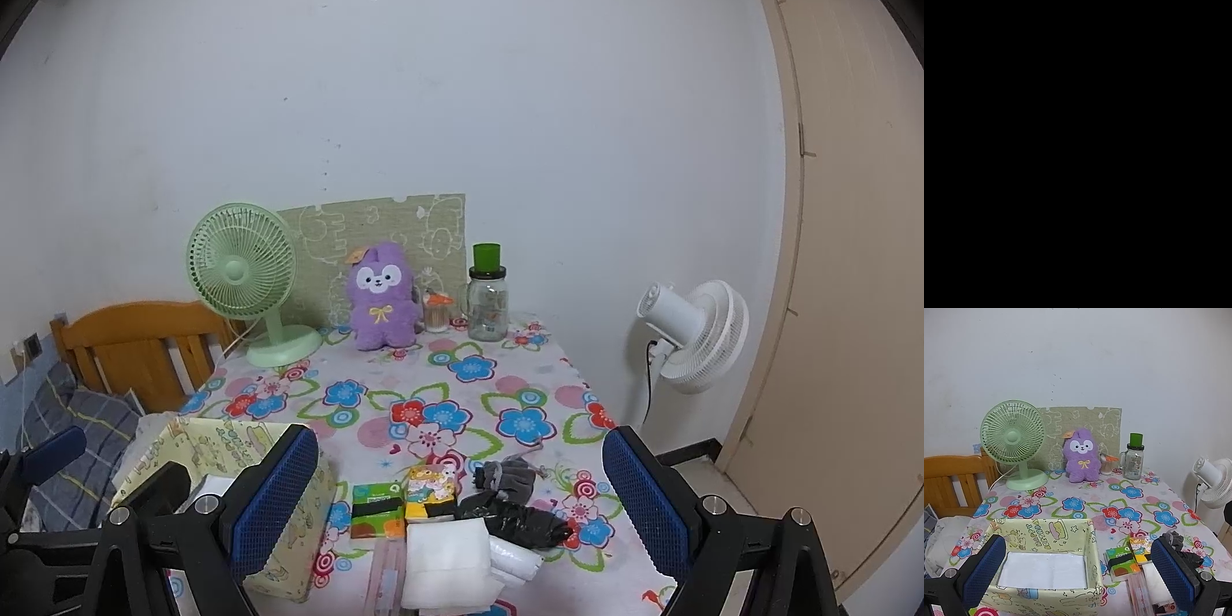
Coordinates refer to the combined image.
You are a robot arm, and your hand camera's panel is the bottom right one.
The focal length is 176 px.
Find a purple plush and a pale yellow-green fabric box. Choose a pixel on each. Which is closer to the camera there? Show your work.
Purple plush: at (1082, 458), depth ~ 67.7 cm
Pale yellow-green fabric box: at (1047, 602), depth ~ 19.6 cm
Comparison: 19.6 < 67.7
Closer to the camera: pale yellow-green fabric box
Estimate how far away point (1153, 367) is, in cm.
62.5
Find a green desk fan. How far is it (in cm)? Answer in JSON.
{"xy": [1016, 440], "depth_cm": 51.2}
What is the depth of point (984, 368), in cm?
56.1
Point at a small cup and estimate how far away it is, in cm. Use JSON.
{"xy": [1107, 464], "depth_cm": 74.0}
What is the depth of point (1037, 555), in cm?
34.9
